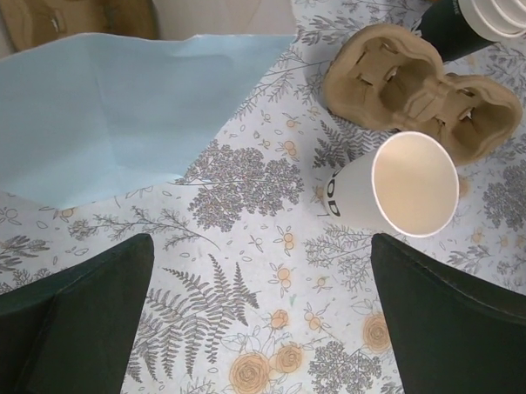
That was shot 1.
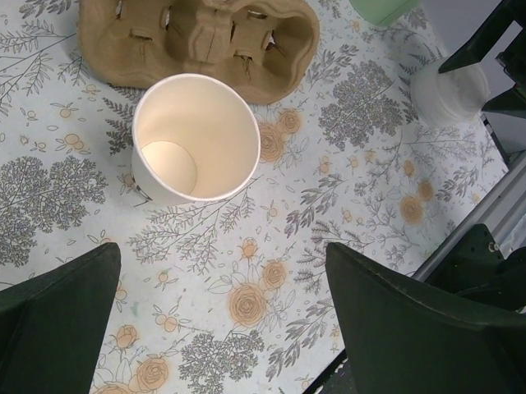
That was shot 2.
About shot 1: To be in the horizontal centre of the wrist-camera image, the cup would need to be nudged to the left.
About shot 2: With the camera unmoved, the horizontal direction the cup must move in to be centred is left.
